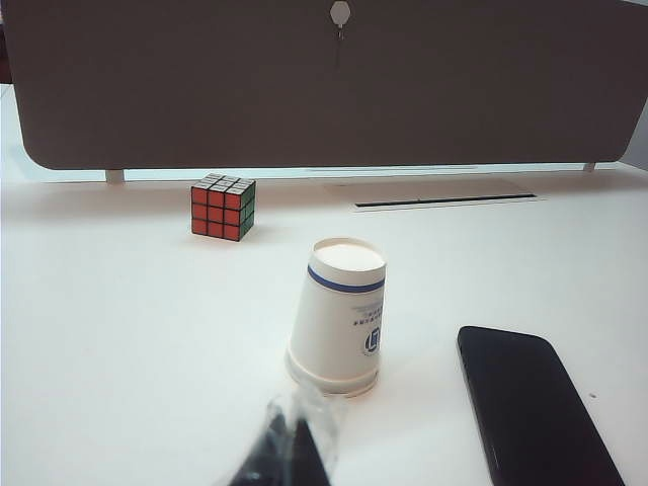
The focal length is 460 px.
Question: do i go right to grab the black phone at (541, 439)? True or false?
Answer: true

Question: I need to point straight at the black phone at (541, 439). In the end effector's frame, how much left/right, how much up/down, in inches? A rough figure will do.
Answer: 6 in right and 7 in down

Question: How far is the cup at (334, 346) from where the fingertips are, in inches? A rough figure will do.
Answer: ~9 in

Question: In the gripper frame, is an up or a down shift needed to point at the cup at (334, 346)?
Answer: down

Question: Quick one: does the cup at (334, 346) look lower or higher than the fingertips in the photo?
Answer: higher

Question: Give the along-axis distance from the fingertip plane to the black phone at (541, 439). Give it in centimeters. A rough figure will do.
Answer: ~14 cm

